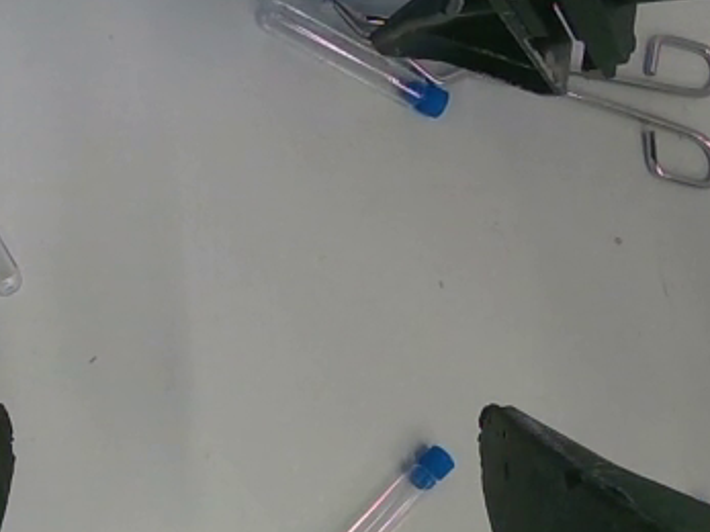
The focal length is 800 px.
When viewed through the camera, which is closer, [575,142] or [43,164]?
[43,164]

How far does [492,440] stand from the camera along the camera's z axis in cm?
14.5

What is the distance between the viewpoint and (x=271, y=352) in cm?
31.2

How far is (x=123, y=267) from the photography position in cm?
29.0

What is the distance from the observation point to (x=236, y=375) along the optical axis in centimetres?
30.4

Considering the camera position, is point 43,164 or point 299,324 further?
point 299,324

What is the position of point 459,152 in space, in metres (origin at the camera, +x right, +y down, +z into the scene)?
(0.045, -0.050, 0.369)

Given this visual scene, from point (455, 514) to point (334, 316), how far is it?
100 mm

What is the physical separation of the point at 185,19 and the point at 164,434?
0.534 feet

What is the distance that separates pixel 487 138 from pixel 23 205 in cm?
20.7

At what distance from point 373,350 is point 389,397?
0.82 inches

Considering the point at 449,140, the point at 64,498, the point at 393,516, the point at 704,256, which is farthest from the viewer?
the point at 704,256

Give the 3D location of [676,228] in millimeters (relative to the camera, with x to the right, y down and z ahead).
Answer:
(159, -18, 424)

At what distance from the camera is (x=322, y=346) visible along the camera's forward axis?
323 mm

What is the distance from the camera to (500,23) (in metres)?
0.294

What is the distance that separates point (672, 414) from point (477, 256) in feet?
0.431

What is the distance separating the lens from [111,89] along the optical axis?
299 millimetres

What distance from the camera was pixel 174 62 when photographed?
313 millimetres

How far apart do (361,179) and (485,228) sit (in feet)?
0.211

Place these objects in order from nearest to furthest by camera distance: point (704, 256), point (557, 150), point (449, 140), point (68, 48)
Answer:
point (68, 48) < point (449, 140) < point (557, 150) < point (704, 256)

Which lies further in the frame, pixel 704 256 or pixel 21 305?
pixel 704 256

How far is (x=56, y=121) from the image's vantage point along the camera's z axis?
0.943ft

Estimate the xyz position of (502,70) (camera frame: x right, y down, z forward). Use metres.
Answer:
(0.055, -0.073, 0.319)
